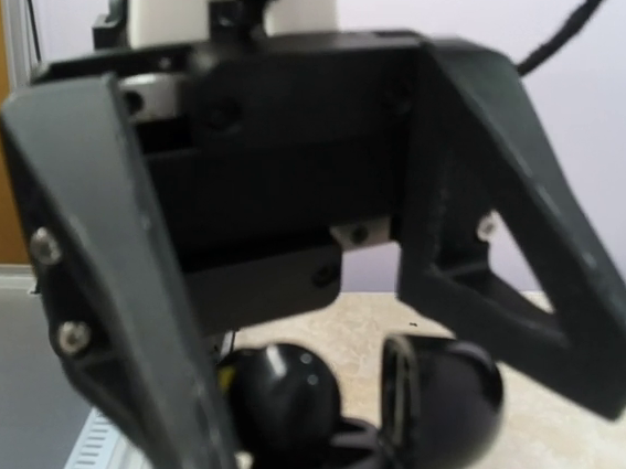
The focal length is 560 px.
How far away does point (476, 332) sit from the point where this was shot?
Answer: 12.1cm
please estimate depth for point (415, 0)
Answer: 69.0cm
please estimate depth for point (583, 166)
Answer: 78.0cm
